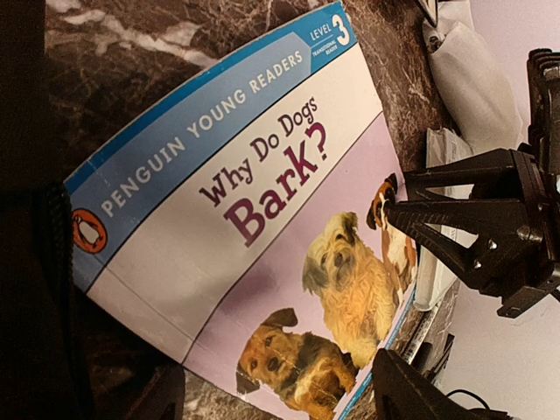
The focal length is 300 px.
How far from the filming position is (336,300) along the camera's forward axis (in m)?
0.147

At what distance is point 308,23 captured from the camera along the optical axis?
10.4 centimetres

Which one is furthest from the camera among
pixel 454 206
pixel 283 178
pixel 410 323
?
pixel 410 323

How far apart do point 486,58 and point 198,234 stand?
28.6 cm

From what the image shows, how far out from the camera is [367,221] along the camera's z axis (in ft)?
0.516

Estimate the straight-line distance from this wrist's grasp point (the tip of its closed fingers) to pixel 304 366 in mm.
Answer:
50

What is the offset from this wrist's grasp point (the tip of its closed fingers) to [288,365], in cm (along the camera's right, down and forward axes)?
(0.5, 1.8, 3.5)

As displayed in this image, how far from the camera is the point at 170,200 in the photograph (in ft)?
0.273

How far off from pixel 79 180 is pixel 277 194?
68mm

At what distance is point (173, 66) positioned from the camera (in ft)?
0.274

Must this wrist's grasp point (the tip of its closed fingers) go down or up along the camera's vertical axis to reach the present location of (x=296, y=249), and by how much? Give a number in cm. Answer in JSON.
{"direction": "up", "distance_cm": 3.8}

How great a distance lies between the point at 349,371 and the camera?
0.168 metres

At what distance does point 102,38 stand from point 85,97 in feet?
0.061

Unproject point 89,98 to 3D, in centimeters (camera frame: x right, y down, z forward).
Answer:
(-5.0, -3.1, 6.8)

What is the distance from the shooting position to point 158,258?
0.271 feet

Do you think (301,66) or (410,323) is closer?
(301,66)

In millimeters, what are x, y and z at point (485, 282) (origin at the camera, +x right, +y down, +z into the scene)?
(132, 44, 151)

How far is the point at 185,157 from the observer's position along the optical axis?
0.085 meters

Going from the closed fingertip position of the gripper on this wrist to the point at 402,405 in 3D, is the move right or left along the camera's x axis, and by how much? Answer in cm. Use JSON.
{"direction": "right", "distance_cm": 3.3}

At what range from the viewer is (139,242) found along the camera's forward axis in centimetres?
7.8

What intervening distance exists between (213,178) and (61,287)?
5.4 cm

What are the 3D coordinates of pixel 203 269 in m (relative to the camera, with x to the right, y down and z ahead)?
(-0.022, 0.018, 0.093)

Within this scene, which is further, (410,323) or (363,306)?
(410,323)

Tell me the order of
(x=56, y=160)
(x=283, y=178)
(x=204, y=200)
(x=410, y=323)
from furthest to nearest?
(x=410, y=323)
(x=283, y=178)
(x=204, y=200)
(x=56, y=160)

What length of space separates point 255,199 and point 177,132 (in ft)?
0.120

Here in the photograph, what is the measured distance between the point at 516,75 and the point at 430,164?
0.389m
